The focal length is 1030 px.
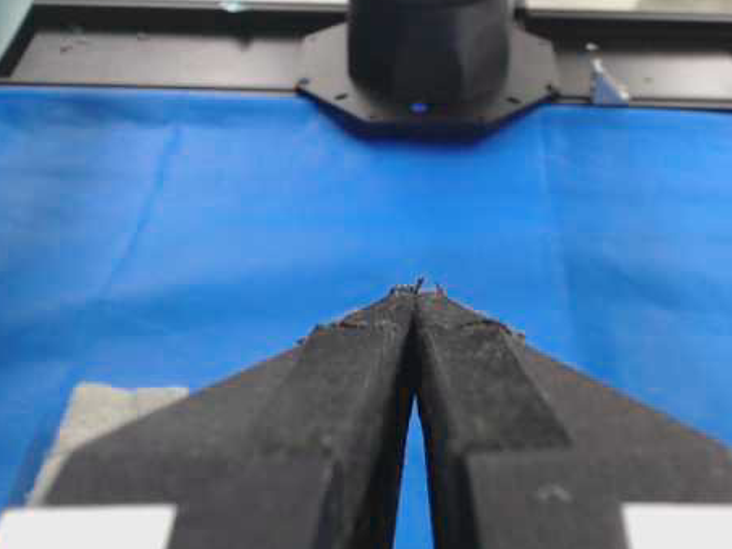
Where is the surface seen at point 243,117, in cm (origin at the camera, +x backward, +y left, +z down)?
(-75.6, 9.0, -11.5)

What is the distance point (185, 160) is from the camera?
70.9cm

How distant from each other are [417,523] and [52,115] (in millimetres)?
459

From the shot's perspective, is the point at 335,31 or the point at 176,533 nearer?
the point at 176,533

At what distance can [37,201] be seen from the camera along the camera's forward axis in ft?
2.186

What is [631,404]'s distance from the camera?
106mm

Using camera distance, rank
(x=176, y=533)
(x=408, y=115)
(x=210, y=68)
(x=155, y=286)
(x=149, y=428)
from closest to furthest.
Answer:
(x=176, y=533) < (x=149, y=428) < (x=155, y=286) < (x=408, y=115) < (x=210, y=68)

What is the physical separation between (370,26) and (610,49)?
245 mm

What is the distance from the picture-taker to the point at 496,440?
0.319 feet

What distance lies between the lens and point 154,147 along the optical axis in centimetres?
72.4

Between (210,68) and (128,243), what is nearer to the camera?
(128,243)

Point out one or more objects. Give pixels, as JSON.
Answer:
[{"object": "sponge", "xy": [107, 409]}]

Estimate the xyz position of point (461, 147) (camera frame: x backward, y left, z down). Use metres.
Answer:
(-0.720, -0.067, -0.089)

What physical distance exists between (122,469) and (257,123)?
0.678 metres

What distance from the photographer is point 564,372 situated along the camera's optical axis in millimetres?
119

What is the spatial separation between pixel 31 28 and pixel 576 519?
2.956 feet

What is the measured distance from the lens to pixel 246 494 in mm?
89

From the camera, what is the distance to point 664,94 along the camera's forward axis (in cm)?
78.6
